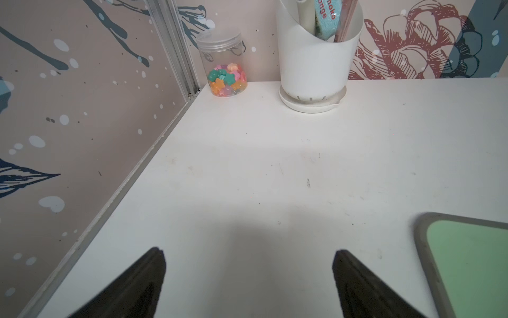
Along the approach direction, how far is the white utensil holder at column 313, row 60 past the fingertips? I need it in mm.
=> 215
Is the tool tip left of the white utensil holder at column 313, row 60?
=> yes
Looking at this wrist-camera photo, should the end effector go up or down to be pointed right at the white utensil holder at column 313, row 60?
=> up
